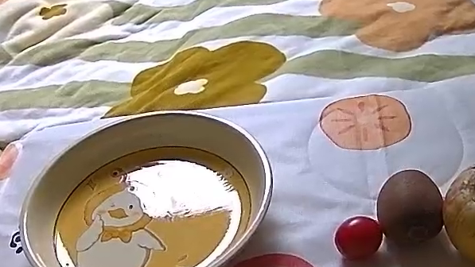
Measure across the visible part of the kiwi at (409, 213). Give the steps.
True span: about 5.5 cm
Endpoints: (409, 169), (409, 244)
Apparent span = 244 - 169 = 75 px
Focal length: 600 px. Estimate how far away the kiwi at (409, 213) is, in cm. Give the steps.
Depth = focal length * true span / apparent span = 600 * 5.5 / 75 = 44.0 cm
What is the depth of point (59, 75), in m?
1.010
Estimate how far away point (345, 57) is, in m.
0.931
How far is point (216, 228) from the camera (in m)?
0.442
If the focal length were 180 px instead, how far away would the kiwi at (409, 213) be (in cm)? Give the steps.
Depth = focal length * true span / apparent span = 180 * 5.5 / 75 = 13.2 cm
